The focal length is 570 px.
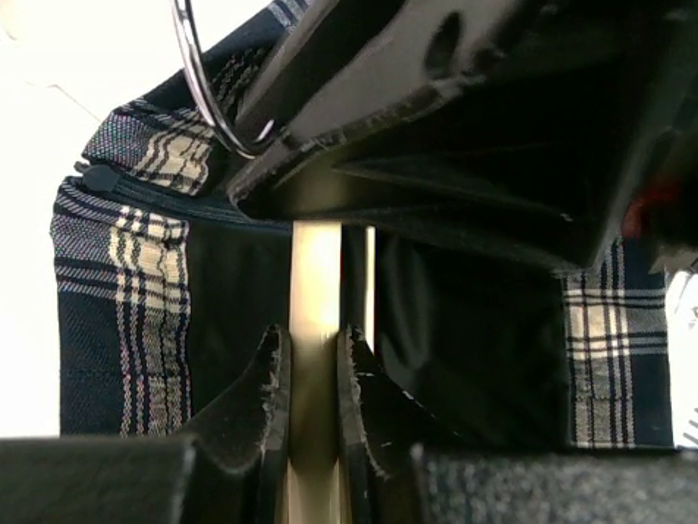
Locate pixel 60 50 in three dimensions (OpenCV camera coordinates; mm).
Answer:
(-248, -182, 480)

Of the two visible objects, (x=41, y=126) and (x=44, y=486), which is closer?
(x=44, y=486)

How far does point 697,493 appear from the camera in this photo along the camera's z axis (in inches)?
1.30

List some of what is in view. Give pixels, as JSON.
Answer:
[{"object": "hanger", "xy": [317, 282]}]

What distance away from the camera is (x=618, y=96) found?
3.50 inches

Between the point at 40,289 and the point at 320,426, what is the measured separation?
1.343ft

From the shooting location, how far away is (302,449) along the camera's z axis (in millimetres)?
116

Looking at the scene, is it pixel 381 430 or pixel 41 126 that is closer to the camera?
pixel 381 430

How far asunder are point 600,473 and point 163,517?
0.028 m

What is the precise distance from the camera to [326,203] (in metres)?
0.126

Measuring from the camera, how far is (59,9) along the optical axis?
441 millimetres

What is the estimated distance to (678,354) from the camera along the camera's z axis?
18.09 inches

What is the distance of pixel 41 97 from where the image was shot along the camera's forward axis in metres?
0.490

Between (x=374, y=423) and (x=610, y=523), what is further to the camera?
(x=374, y=423)

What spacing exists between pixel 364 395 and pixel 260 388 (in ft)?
0.060

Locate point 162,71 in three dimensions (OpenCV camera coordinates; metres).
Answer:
(-0.161, -0.165, 0.484)

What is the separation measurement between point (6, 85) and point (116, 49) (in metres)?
0.111

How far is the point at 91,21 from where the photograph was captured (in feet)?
1.491
